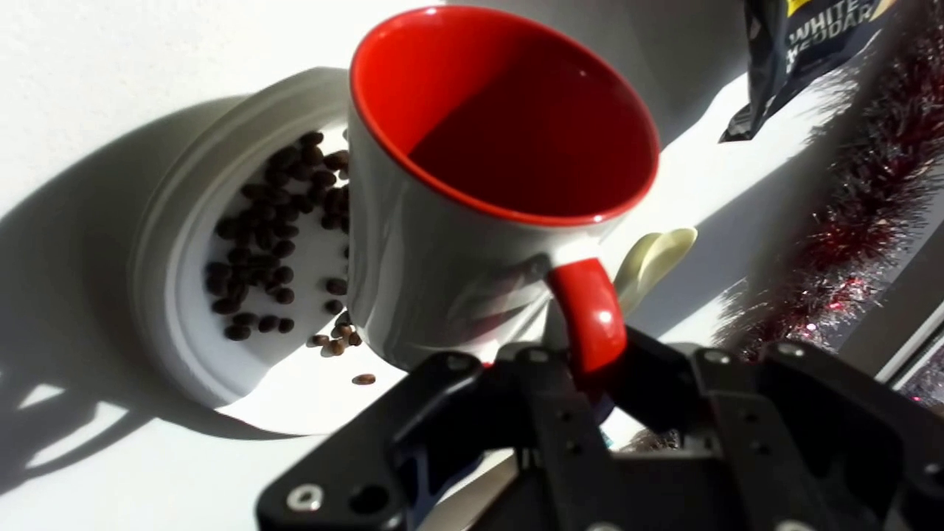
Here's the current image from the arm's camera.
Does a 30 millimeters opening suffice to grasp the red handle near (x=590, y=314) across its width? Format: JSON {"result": true}
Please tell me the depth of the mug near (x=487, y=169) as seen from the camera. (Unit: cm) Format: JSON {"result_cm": 18.6}
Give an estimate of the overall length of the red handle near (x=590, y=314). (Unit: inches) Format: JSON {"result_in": 1.0}
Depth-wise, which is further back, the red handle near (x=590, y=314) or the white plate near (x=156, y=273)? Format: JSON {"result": "white plate"}
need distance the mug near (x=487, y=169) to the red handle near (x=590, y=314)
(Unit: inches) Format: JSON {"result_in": 3.0}
